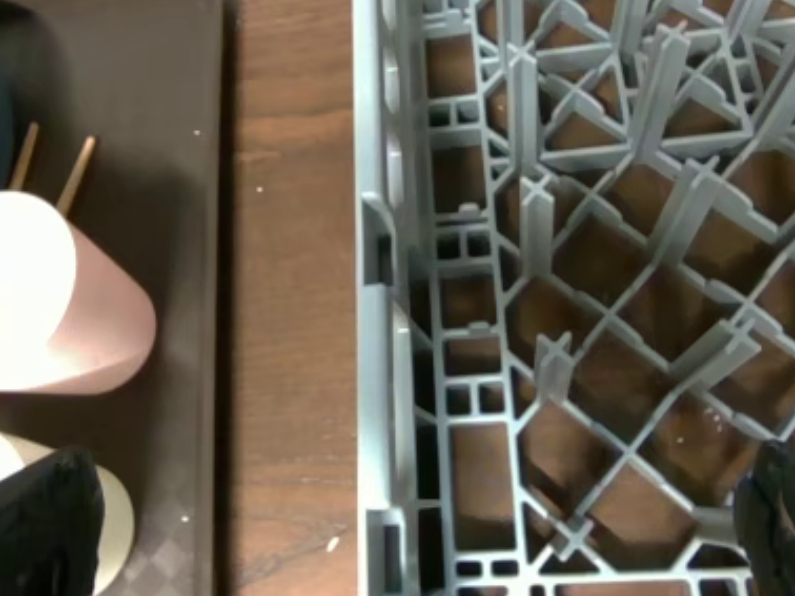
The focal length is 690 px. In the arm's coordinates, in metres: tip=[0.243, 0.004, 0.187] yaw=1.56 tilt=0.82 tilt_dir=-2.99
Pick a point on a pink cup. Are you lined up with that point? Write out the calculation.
Pink cup: pixel (22, 316)
Going straight down, the gripper lands at: (496, 520)
Error right in the image ≈ -0.163 m
Error up in the image ≈ 0.066 m
Image right, in the arm's axes = (cos(yaw), sin(yaw)) = (cos(1.56), sin(1.56)) = (0.011, 1.000)
Image up, in the arm's axes = (-sin(yaw), cos(yaw)) = (-1.000, 0.011)
Move = error right * image right + error up * image up = -0.163 * (0.011, 1.000) + 0.066 * (-1.000, 0.011) = (-0.068, -0.162) m
Goal = tip + move = (0.243, 0.004) + (-0.068, -0.162) = (0.175, -0.158) m
Distance to move = sqrt((-0.068)^2 + (-0.162)^2) = 0.176 m
Lined up (within 0.02 m)? 0.176 >= 0.02, so no
